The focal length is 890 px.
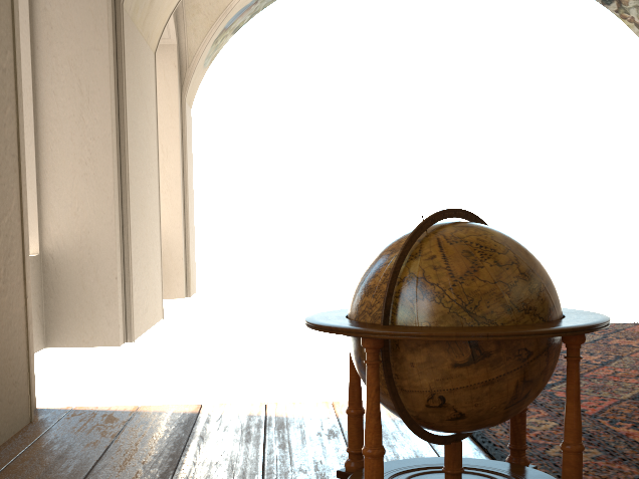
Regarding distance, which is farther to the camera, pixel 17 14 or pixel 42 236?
pixel 42 236

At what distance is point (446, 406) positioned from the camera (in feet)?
11.5

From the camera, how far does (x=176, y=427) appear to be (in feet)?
20.2

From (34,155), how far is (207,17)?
867 cm

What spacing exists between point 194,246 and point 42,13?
10085 millimetres

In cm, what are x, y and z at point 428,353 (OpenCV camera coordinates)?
(42, 44, 343)

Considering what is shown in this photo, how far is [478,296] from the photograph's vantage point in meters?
3.43

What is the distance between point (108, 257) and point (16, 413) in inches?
188

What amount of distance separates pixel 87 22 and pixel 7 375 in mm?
5951

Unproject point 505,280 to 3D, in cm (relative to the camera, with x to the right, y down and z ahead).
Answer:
(72, 16, 348)

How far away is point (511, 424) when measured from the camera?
4250 millimetres

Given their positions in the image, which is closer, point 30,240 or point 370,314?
point 370,314

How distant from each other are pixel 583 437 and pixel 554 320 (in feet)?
7.71

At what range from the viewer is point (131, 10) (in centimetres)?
1176

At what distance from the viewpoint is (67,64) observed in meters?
10.7

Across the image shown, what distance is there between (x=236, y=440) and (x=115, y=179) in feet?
18.9

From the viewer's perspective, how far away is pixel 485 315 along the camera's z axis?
3.41m

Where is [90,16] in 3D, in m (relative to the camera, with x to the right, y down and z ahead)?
(-2.70, -2.62, 10.67)

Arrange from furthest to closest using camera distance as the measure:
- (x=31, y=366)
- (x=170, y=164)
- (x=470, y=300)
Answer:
(x=170, y=164) → (x=31, y=366) → (x=470, y=300)

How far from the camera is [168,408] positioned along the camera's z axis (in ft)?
22.4

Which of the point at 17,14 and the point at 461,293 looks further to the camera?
the point at 17,14

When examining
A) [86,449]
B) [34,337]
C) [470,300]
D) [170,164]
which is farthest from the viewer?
[170,164]

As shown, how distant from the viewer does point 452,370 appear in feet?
11.2
